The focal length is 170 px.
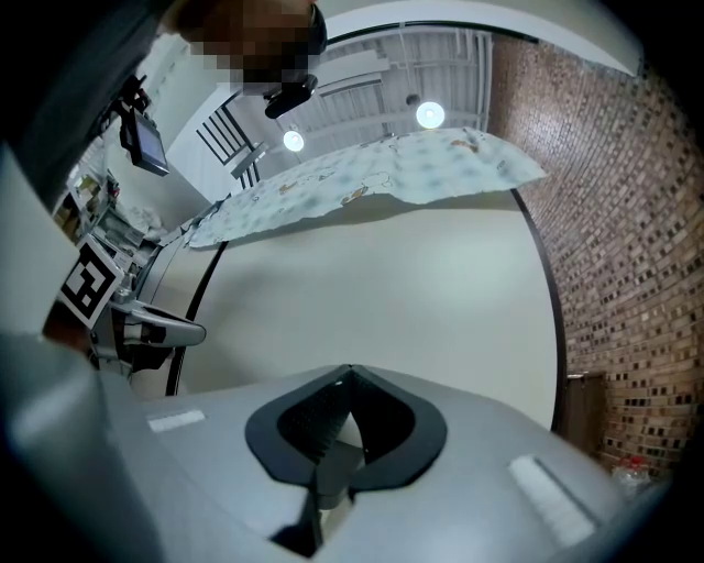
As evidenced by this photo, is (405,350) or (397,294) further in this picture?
(397,294)

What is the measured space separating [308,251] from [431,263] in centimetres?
23.6

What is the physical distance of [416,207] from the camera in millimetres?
286

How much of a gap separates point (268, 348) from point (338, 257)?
0.20 meters

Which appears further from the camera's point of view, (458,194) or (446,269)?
(458,194)

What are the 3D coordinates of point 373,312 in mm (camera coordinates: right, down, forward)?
(28, 44, 227)

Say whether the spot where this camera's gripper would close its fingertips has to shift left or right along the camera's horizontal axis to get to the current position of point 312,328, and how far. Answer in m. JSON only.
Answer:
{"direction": "left", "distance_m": 0.056}

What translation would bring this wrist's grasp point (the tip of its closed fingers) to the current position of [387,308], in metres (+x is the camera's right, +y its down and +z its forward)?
(0.054, -0.015, 0.116)

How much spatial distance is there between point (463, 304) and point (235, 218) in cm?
79.8

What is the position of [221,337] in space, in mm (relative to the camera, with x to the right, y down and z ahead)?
(-318, 136, 329)

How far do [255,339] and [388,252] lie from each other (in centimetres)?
29.3

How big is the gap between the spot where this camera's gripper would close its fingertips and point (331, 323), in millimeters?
138

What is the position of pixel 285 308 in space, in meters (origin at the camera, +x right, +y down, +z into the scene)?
(-0.124, 0.050, 0.289)

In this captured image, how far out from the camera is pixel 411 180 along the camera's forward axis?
309 mm

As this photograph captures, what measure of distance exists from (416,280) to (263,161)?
14.857 ft

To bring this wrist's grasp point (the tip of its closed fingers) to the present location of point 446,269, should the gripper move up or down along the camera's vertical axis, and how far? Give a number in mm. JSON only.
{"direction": "up", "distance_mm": 68}

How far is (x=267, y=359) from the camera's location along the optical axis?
0.25 m

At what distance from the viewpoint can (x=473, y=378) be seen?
145mm

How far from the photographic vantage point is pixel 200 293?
0.48 meters

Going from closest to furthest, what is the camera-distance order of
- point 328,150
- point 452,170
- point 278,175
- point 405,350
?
1. point 405,350
2. point 452,170
3. point 278,175
4. point 328,150

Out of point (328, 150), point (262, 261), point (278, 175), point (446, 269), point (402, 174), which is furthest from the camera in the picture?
point (328, 150)

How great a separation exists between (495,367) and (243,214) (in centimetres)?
81.6

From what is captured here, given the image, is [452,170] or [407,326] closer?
[407,326]

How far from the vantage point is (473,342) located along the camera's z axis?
0.16 metres

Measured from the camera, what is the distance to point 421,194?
28.3 cm

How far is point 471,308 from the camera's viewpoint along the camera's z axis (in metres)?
0.18

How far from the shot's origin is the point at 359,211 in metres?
0.33
